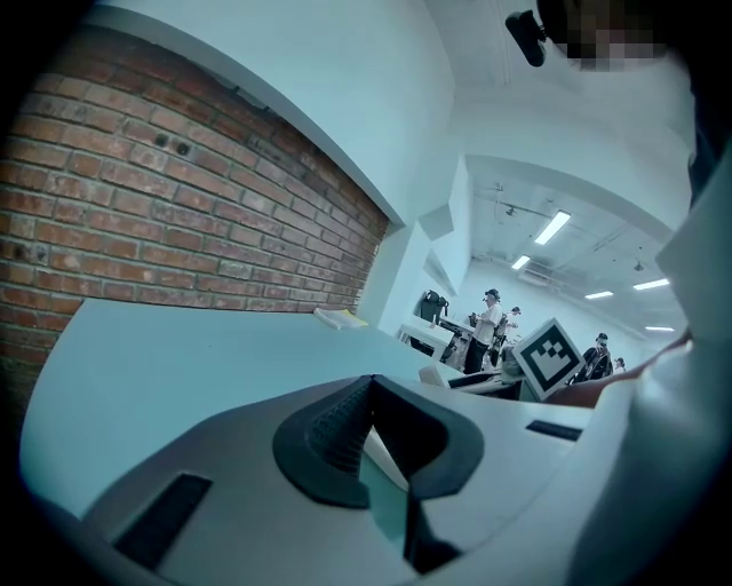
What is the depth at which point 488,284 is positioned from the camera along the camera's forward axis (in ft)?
15.629

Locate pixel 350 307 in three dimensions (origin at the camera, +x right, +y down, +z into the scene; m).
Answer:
(-0.116, 0.109, 1.112)

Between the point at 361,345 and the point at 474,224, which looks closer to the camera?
the point at 361,345

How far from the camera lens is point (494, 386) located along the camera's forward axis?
15.9 cm

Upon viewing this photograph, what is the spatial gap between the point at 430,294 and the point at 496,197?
2095 mm

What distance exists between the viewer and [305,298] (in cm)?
79.5

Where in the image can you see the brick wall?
(173, 193)

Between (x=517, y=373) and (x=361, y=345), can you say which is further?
(x=361, y=345)

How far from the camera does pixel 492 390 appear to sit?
15.8 centimetres

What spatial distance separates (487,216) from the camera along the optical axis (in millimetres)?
3015

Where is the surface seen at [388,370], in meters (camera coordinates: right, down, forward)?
(0.069, 0.277, 0.567)

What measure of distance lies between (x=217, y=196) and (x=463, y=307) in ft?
19.254

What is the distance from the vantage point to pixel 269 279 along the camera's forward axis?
0.615 metres

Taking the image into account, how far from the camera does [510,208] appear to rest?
94.19 inches

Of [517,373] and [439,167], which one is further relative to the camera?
[439,167]

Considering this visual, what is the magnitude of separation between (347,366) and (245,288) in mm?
451

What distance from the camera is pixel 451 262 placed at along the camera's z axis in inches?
102.88

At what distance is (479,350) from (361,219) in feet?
9.081
